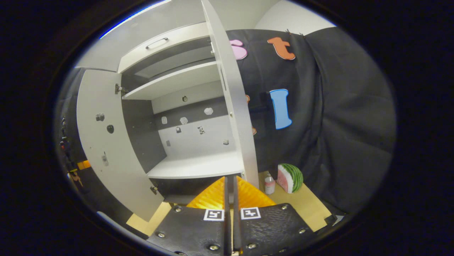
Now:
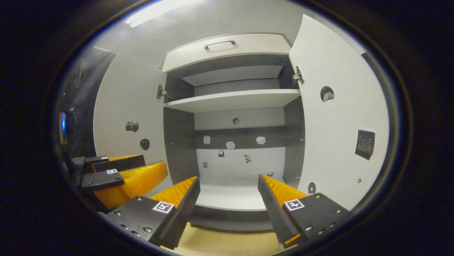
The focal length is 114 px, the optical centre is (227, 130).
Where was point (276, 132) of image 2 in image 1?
[220, 102]
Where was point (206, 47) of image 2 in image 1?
[147, 47]
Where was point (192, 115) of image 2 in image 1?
[149, 102]
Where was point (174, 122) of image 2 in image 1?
[133, 110]
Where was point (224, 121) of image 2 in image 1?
[175, 101]
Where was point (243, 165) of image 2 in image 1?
[199, 137]
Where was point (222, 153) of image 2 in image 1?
[179, 129]
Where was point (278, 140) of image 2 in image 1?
[224, 109]
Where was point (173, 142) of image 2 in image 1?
[135, 125]
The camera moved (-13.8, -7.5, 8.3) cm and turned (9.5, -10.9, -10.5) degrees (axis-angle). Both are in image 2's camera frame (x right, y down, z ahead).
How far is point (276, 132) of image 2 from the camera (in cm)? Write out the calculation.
In image 1: (220, 102)
Lens distortion: too large to triangulate
Depth by eye ≈ 52.6 cm
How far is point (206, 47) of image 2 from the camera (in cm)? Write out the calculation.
In image 1: (147, 47)
Lens distortion: too large to triangulate
Depth by eye ≈ 29.4 cm
